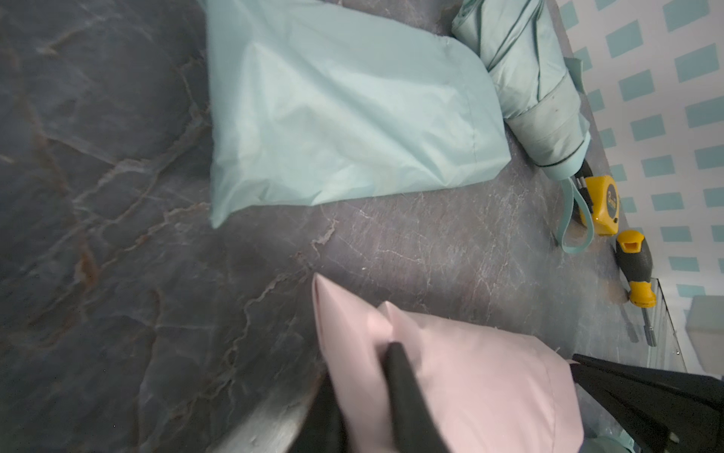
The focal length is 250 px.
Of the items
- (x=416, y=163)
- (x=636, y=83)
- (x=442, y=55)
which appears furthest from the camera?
(x=636, y=83)

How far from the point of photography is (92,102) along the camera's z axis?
77mm

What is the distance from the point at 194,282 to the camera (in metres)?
0.09

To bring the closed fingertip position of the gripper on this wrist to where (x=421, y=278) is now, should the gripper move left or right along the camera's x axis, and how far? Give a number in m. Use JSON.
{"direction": "right", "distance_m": 0.032}

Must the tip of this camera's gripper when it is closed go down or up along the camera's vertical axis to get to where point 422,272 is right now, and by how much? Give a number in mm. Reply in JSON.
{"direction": "up", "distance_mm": 22}

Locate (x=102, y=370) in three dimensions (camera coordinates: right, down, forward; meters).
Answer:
(-0.076, 0.041, 0.073)

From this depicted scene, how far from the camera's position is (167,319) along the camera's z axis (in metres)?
0.08

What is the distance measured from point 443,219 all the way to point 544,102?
0.12m

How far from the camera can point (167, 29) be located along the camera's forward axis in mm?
90

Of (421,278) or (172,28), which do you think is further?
(421,278)

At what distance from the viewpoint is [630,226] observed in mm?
445

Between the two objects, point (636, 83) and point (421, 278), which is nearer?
point (421, 278)

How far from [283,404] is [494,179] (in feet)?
0.63

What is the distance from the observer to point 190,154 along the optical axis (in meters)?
0.09

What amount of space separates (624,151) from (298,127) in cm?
53.3

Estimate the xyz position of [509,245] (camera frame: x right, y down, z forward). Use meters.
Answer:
(0.114, 0.019, 0.200)

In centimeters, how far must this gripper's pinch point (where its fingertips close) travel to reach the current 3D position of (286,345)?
3.3

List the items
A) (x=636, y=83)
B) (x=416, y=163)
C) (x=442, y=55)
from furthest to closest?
1. (x=636, y=83)
2. (x=442, y=55)
3. (x=416, y=163)

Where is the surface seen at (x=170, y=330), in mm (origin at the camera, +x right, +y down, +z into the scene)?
(-64, 34, 82)

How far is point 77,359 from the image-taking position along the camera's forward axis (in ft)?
0.23

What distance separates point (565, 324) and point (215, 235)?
0.981 feet

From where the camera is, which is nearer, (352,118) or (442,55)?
(352,118)

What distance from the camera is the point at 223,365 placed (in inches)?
3.51

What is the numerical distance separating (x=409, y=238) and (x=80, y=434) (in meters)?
0.14

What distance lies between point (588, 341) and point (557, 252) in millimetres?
104

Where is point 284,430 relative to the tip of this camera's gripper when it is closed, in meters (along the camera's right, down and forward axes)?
(-0.031, 0.025, 0.002)

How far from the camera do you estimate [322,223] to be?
115mm
